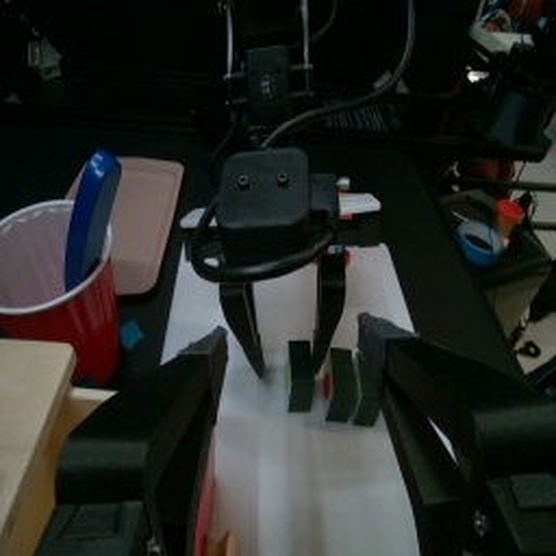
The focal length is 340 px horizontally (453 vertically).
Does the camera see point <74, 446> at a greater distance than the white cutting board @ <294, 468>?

No

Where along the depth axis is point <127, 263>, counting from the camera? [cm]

39.3 centimetres

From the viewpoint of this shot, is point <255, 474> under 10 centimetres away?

No

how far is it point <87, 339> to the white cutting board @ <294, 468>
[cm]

18.0 centimetres

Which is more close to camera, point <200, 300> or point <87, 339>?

Point <87, 339>

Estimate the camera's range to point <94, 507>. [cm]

6.9 centimetres

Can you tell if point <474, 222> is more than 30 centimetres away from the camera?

Yes

